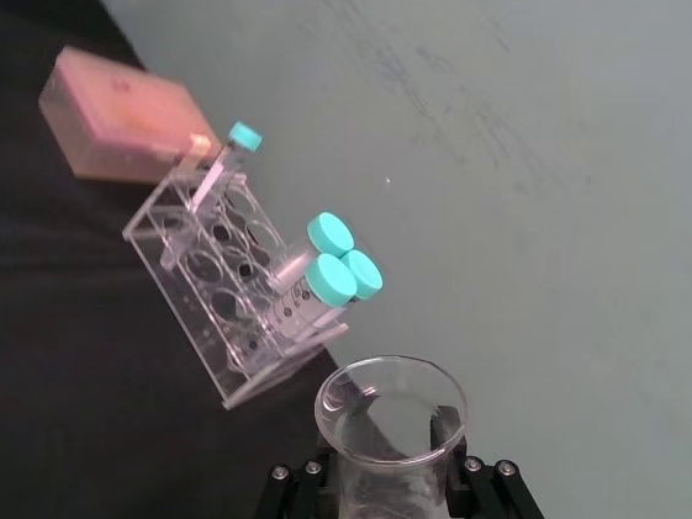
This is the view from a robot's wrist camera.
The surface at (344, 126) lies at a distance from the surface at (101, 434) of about 56.8 cm.
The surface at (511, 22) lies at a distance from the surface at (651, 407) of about 50.9 cm.
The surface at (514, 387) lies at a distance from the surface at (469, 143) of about 33.7 cm.
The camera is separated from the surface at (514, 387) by 65.6 cm.
